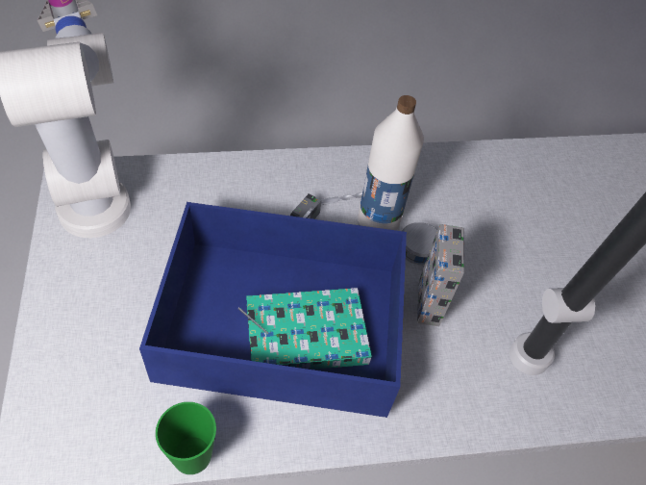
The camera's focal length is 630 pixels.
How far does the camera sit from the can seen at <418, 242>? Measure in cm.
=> 122.8 cm
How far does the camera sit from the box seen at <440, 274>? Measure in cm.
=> 103.1 cm
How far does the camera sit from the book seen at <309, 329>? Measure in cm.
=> 109.4 cm
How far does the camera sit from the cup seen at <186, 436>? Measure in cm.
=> 98.6 cm
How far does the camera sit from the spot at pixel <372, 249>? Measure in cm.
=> 117.2 cm
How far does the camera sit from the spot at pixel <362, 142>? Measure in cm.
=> 238.5 cm
